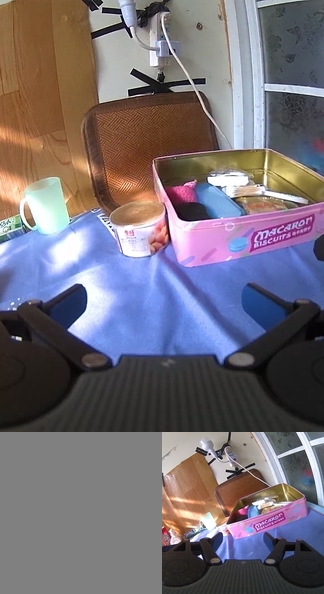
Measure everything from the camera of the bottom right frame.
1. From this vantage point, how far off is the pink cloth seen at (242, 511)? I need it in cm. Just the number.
44.2
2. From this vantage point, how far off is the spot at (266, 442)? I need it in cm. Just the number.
52.8
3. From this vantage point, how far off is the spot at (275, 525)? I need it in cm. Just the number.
29.7
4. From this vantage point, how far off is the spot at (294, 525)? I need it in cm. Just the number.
26.4
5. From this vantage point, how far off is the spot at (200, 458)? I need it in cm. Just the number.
53.4
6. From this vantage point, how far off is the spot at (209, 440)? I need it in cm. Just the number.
42.8
